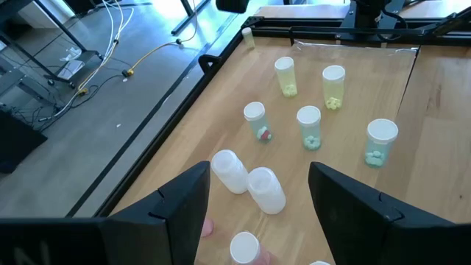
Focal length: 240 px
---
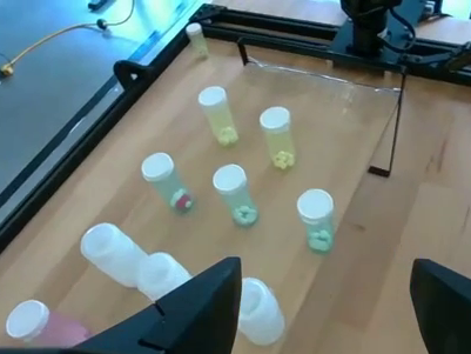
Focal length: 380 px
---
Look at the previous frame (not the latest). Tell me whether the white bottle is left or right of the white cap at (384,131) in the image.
left
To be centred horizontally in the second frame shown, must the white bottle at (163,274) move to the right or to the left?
right
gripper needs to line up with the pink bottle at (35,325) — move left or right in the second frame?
left
